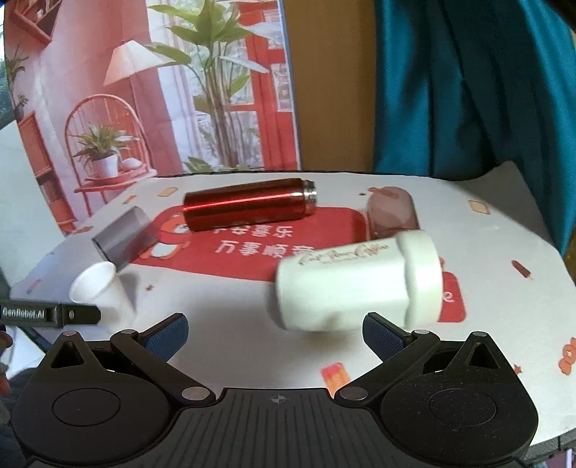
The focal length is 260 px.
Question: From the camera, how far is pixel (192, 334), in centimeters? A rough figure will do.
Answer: I'd say 27 cm.

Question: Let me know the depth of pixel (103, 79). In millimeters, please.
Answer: It's about 630 mm away.

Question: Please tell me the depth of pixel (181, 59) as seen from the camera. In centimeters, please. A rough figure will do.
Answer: Looks like 61 cm.

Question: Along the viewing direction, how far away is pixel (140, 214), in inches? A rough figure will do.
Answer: Roughly 15 in.

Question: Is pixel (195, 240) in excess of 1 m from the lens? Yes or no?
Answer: no

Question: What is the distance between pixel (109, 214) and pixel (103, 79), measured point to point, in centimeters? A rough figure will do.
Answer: My estimate is 53 cm.

